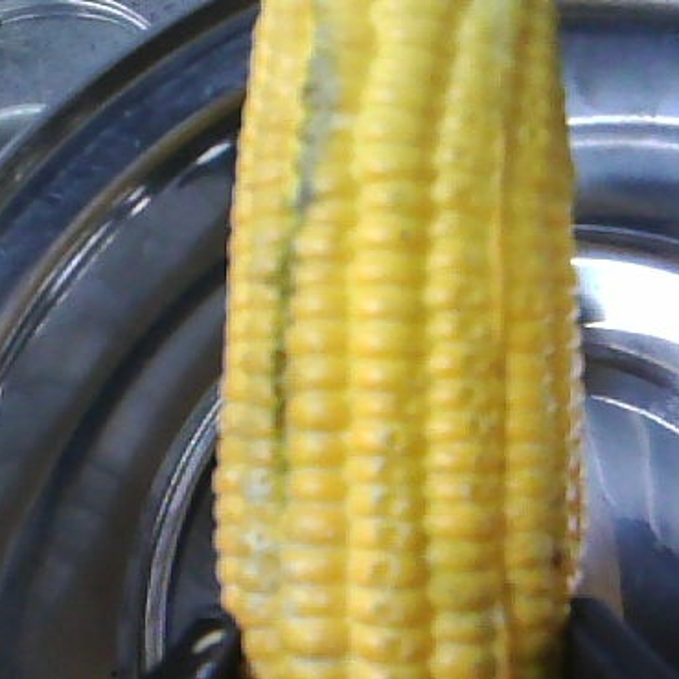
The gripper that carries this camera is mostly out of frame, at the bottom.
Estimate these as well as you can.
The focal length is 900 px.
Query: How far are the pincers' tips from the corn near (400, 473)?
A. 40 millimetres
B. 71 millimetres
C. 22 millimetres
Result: A
